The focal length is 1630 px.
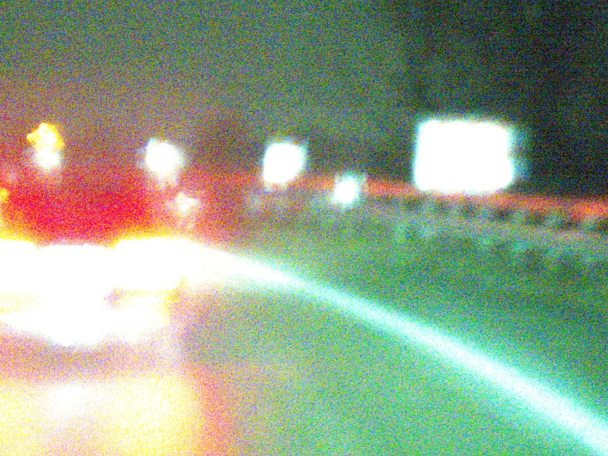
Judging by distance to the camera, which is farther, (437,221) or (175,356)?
(437,221)

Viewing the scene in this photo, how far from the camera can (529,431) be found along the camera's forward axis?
9637 millimetres

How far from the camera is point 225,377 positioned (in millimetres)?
12364

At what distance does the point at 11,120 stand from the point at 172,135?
8.68m

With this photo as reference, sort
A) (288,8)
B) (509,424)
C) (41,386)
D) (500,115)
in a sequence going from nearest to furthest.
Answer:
(509,424), (41,386), (500,115), (288,8)

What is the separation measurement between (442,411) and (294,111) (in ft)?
81.3

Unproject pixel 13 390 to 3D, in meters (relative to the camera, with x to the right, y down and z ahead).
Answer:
(-2.14, 1.19, 11.99)

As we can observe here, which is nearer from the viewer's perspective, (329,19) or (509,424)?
(509,424)

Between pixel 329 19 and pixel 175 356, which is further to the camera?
pixel 329 19

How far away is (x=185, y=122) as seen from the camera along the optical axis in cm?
4221

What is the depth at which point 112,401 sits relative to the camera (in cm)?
1153

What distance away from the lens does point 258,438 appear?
31.5 ft

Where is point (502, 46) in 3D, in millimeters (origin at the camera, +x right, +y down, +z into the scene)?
(3417, -3096, 27873)

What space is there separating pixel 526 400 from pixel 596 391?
19.3 inches

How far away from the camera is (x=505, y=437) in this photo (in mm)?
9480

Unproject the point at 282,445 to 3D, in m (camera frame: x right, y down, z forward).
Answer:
(-0.12, 1.26, 9.50)

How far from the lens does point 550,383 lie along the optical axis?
11671 mm

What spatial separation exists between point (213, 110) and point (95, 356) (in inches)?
1188

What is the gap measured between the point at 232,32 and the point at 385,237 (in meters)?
8.63

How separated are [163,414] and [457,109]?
1808 centimetres

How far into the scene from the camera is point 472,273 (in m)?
23.7

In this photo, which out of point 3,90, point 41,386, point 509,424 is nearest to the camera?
point 509,424

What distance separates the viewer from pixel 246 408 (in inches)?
430
